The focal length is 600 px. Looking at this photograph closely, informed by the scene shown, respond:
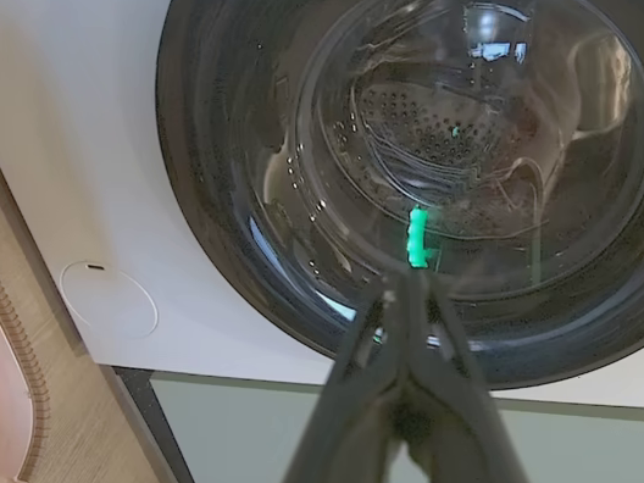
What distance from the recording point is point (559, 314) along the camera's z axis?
1.736 feet

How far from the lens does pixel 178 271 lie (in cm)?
64.1

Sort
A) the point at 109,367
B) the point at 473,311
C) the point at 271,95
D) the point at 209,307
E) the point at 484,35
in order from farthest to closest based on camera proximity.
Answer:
1. the point at 109,367
2. the point at 209,307
3. the point at 473,311
4. the point at 271,95
5. the point at 484,35

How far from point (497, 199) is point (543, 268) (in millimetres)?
80

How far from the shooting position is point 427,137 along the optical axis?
498mm

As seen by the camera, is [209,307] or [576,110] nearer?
[576,110]

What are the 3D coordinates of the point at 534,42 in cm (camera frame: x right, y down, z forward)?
(15.7, -14.9, 42.2)

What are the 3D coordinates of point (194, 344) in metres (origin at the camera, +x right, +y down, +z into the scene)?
(-0.140, 0.115, 0.713)

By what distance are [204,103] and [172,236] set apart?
0.584ft

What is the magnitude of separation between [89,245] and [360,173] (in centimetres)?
30.3

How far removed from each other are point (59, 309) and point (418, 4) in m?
0.56

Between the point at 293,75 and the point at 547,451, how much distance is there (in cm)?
54.0

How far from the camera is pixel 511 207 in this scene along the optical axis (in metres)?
0.51

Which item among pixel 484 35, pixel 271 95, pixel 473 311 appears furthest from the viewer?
pixel 473 311

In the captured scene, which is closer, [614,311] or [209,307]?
[614,311]

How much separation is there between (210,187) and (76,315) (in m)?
0.32

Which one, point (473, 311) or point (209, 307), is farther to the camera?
point (209, 307)

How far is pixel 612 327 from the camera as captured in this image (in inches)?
20.02

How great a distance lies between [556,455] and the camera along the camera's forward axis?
27.75 inches

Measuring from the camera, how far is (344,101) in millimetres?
492

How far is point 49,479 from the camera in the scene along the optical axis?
774 millimetres

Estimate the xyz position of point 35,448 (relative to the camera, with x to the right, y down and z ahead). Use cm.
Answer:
(-22.4, 16.4, 52.0)

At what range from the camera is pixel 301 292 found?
1.856 feet
